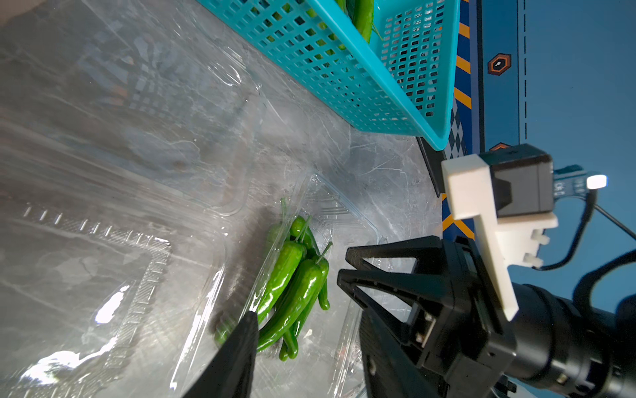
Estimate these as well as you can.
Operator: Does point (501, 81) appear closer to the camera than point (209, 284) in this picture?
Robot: no
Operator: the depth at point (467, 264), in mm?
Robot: 167 millimetres or so.
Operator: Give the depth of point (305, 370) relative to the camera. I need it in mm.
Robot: Point (305, 370) sits about 254 millimetres away.
